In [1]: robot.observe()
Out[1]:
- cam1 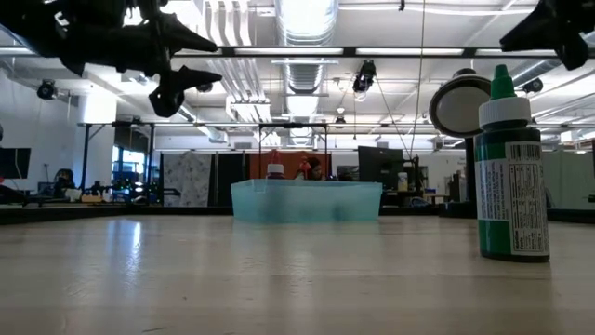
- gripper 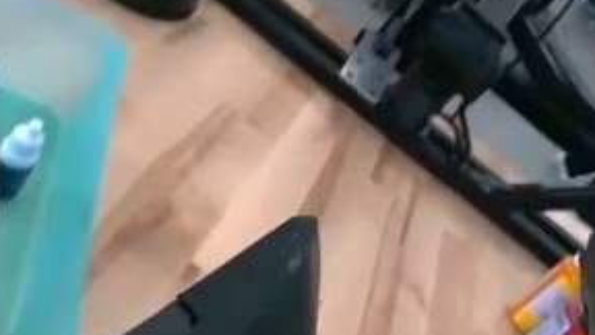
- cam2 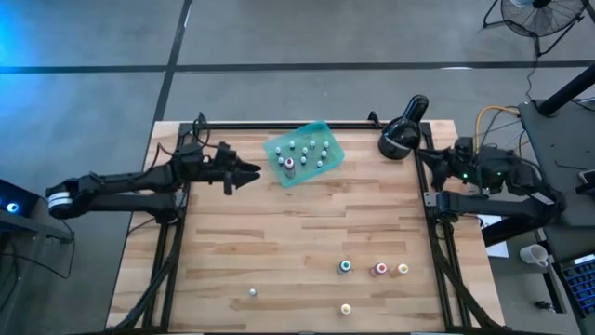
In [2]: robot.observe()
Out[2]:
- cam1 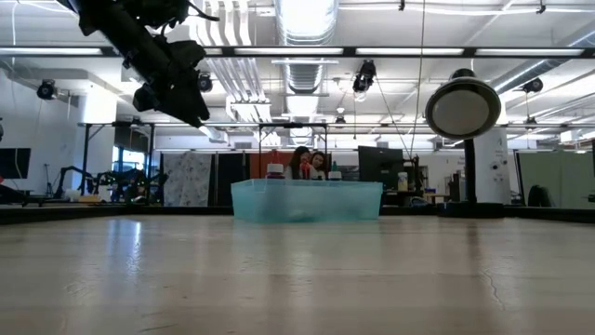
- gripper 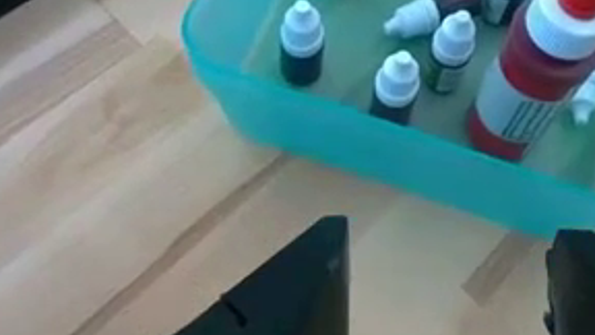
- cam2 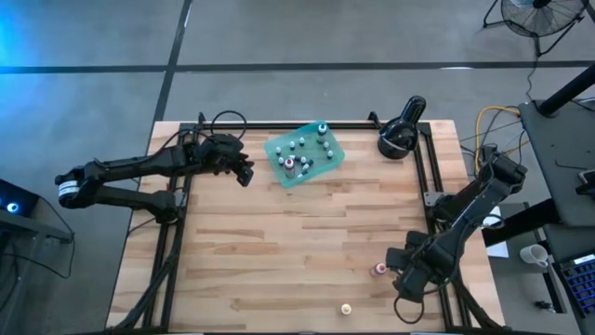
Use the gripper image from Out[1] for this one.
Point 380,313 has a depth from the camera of 49.2 cm.
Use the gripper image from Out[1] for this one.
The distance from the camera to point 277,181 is 53.3 cm.
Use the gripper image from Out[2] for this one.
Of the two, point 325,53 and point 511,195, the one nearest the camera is point 511,195.
